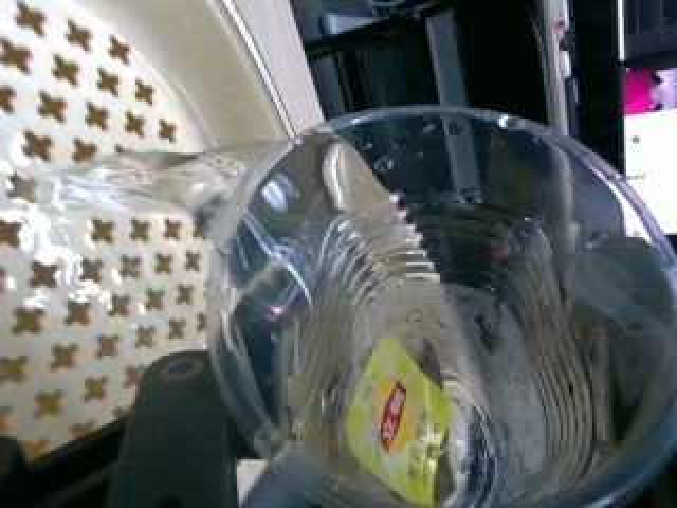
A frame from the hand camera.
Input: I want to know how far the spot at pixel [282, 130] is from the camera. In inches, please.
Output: ~6.3 in
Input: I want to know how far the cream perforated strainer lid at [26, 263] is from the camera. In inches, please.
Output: ~4.6 in
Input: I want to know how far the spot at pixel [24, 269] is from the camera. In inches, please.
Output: ~4.5 in
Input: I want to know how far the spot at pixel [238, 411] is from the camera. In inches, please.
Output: ~2.6 in
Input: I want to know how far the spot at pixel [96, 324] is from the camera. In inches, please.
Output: ~5.1 in
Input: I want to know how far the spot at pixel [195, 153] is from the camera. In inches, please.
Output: ~6.2 in
